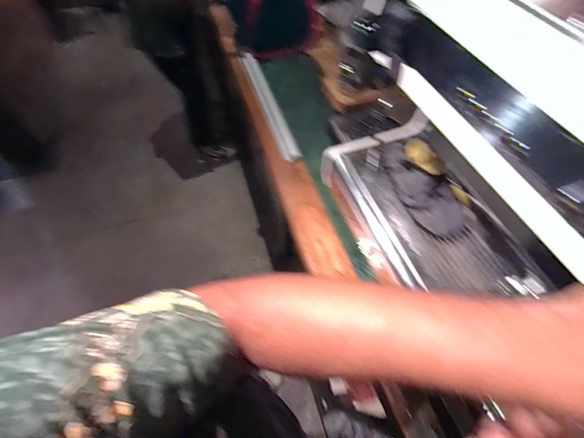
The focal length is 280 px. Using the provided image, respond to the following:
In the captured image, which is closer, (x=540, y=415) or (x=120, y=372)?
(x=120, y=372)

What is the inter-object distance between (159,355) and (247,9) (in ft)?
3.349

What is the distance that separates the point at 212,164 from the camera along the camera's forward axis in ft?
6.142

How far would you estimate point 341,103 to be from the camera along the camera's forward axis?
0.770m

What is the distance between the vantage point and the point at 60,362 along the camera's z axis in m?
0.168

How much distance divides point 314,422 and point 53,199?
2.019m

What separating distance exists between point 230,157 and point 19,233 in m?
1.307

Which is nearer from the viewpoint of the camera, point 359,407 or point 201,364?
point 201,364

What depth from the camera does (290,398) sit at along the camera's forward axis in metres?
1.193

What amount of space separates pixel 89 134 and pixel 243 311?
223.9 cm

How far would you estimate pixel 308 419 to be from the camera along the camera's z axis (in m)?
1.142

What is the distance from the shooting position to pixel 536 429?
20.9cm

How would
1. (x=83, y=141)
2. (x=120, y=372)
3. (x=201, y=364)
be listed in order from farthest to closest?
(x=83, y=141), (x=201, y=364), (x=120, y=372)

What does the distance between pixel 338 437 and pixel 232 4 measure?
5.237 ft

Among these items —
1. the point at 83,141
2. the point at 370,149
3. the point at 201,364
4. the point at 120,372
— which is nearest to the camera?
the point at 120,372

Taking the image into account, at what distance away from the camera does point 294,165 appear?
0.666 m

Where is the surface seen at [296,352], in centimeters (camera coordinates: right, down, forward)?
(0.4, 10.2, 21.1)

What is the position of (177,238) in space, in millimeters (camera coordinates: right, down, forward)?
(-720, 122, 1738)

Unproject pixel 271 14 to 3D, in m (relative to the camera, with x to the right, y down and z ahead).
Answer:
(-0.065, -0.646, 0.876)

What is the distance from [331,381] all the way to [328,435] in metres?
0.199

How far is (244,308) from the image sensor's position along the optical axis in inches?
8.93

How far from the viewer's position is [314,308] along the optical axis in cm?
21.3

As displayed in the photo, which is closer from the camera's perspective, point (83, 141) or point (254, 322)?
point (254, 322)
